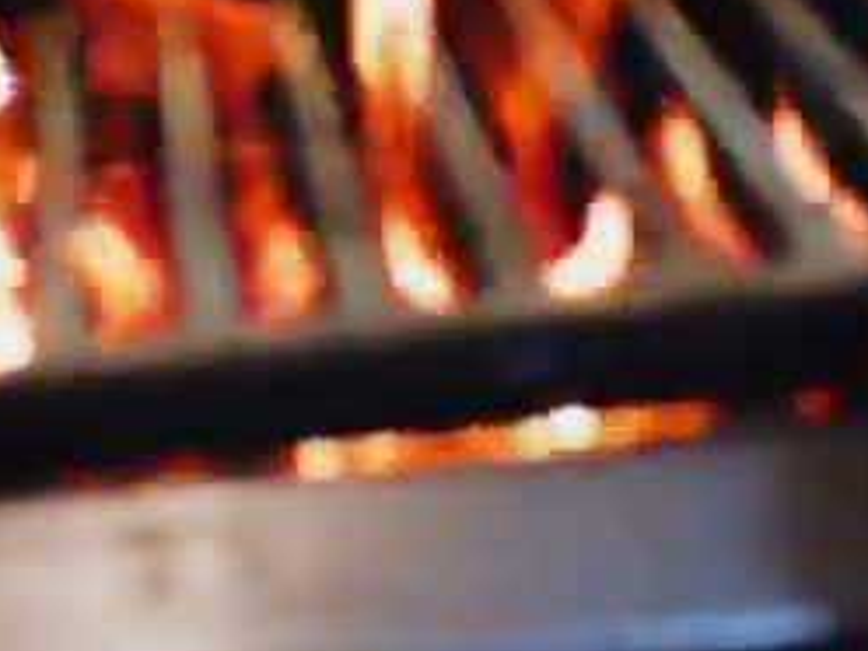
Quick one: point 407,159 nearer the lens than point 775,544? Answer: no
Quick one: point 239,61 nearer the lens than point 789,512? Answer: no
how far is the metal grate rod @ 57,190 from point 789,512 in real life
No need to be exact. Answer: From point 789,512 to the metal grate rod @ 57,190 it is 0.3 meters.
